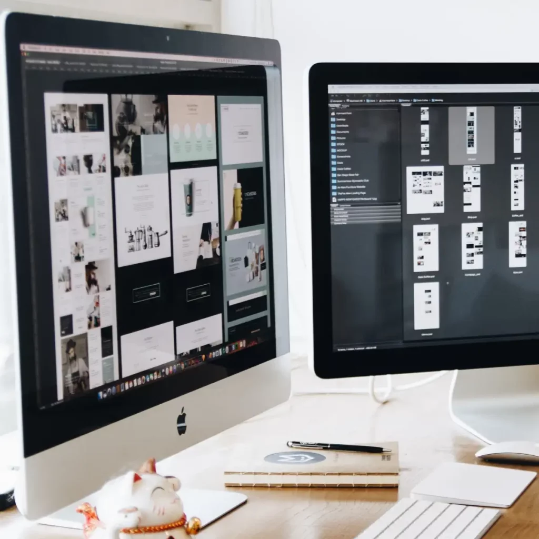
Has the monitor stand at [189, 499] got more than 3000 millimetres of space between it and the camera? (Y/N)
N
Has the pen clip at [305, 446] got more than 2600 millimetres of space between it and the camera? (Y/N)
N
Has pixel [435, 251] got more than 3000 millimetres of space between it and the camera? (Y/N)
N
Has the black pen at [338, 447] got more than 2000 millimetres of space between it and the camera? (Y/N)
N
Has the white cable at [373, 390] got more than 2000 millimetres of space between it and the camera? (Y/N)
N
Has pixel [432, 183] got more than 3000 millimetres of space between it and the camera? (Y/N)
N
